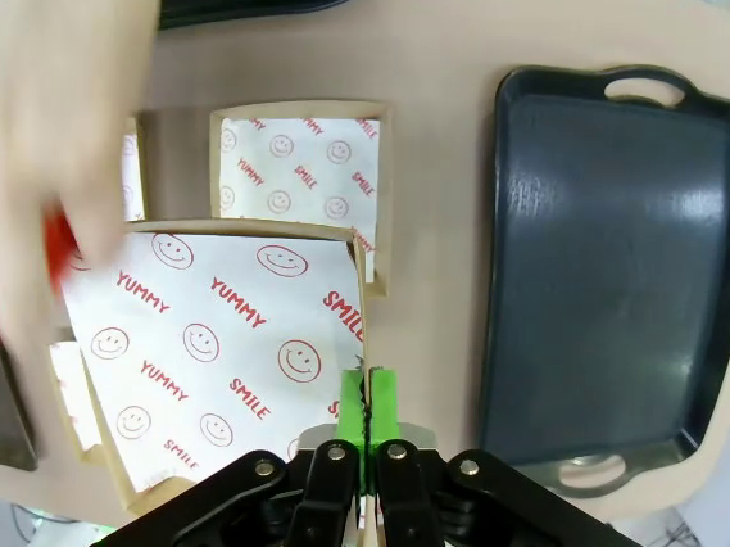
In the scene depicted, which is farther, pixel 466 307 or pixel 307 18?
pixel 466 307

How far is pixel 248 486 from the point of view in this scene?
0.095 m

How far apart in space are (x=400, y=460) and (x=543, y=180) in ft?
1.013

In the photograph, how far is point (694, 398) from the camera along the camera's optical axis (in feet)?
1.370

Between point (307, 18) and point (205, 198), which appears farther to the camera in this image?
point (205, 198)

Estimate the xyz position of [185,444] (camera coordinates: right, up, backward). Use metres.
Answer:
(-0.074, -0.071, -0.174)

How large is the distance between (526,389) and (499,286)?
108mm

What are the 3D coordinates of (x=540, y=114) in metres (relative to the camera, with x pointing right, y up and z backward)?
(0.141, 0.126, -0.340)

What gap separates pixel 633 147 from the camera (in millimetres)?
346

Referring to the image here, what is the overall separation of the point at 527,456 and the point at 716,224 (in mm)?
303

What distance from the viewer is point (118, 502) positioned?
1.497ft

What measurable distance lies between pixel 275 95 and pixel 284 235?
237 mm

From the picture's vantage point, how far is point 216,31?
12.66 inches

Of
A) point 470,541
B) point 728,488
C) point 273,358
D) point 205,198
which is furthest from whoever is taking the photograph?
point 728,488

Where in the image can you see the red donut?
(58, 247)

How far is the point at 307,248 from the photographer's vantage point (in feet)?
0.465

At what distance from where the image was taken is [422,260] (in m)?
0.377

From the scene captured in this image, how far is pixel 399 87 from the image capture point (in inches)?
13.30
